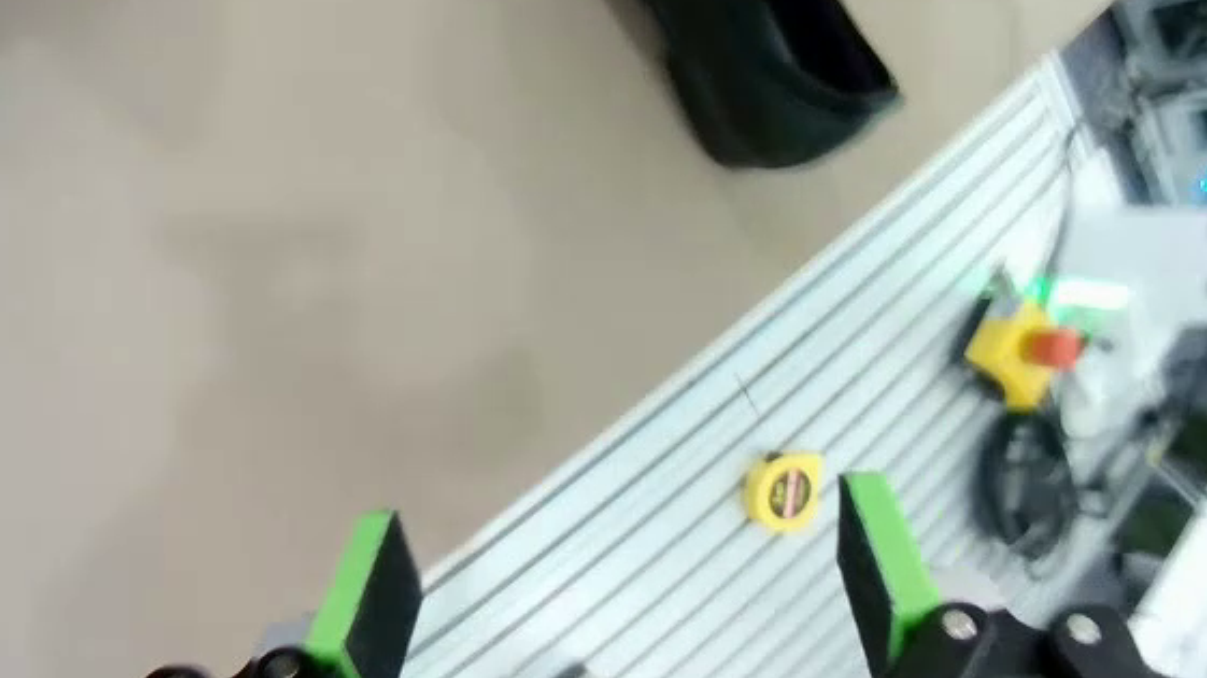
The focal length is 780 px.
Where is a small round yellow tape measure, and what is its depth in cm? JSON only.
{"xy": [786, 481], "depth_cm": 56.8}
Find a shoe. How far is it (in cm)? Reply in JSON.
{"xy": [779, 82], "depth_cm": 32.1}
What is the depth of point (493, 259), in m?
0.35
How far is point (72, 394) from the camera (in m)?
0.27
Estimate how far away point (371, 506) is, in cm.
32.6
